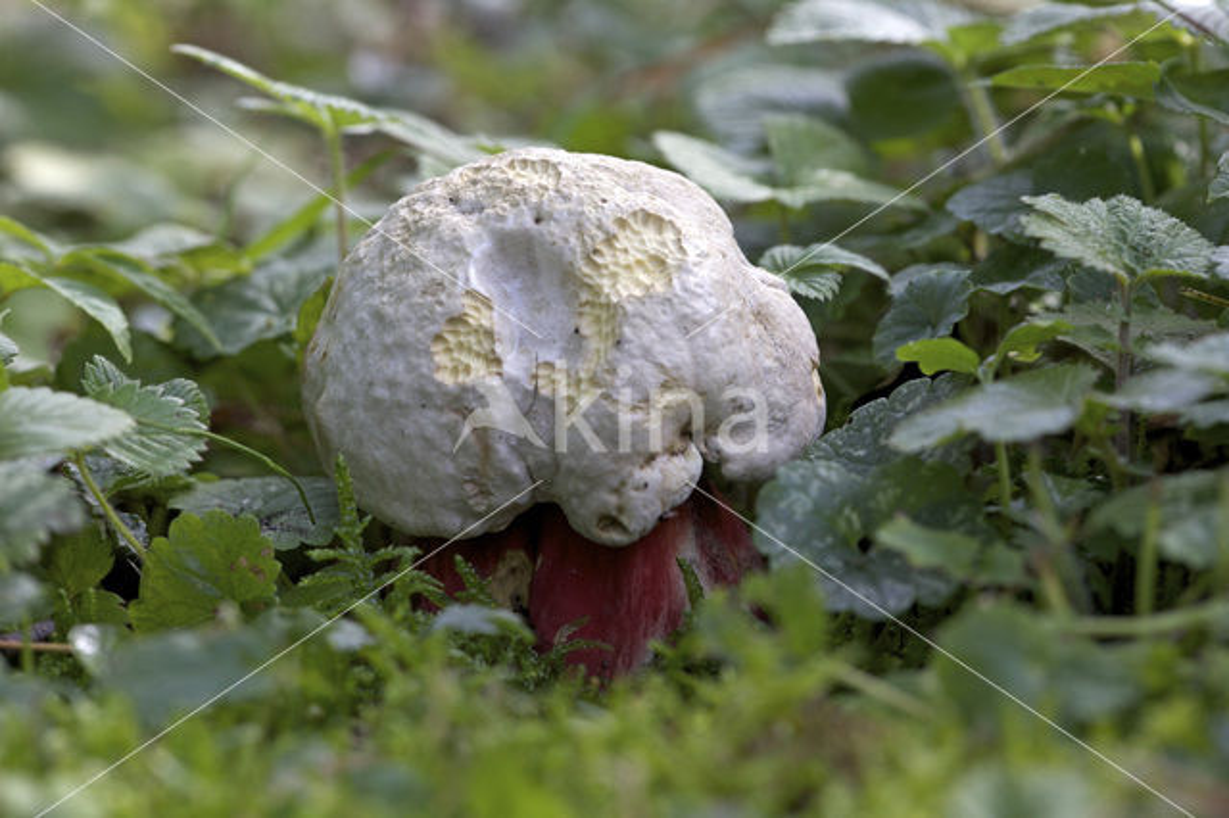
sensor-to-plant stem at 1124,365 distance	405 mm
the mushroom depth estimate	401 mm
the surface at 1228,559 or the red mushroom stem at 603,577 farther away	the red mushroom stem at 603,577
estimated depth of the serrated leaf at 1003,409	368 mm
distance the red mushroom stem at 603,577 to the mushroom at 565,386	52 mm
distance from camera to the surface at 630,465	397 mm
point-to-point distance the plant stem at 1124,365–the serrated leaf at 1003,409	53 mm
